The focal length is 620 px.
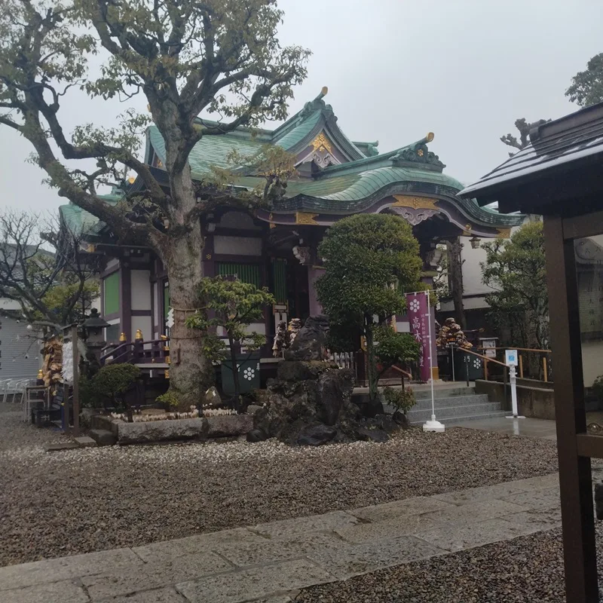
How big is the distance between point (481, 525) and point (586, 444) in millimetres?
2453

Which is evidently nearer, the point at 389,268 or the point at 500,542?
the point at 500,542

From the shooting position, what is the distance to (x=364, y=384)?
46.4 feet

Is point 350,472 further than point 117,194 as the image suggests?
No

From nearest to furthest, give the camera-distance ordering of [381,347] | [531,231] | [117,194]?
[381,347] → [531,231] → [117,194]

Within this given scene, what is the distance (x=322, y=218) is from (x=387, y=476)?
738cm

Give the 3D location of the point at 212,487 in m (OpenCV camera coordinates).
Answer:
(-1.06, 2.21, 7.32)

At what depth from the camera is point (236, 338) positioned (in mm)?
11508

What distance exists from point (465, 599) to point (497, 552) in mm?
990

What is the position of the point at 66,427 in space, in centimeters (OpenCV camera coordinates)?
(-471, 253, 1234)

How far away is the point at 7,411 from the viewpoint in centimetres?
1939

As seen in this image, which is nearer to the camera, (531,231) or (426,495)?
(426,495)

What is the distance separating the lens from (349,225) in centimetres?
1117

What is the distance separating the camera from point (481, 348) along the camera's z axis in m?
16.0

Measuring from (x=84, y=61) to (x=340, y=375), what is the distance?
7.32m

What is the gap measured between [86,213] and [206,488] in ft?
58.7

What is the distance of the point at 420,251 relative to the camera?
17.2 m

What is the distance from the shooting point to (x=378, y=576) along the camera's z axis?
4.40 m

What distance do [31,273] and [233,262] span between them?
248 inches

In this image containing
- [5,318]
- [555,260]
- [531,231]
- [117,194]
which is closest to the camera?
[555,260]

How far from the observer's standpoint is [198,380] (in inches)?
460

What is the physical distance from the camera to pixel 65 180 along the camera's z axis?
446 inches

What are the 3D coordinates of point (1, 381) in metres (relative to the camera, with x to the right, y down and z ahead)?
(-12.19, 3.27, 25.05)
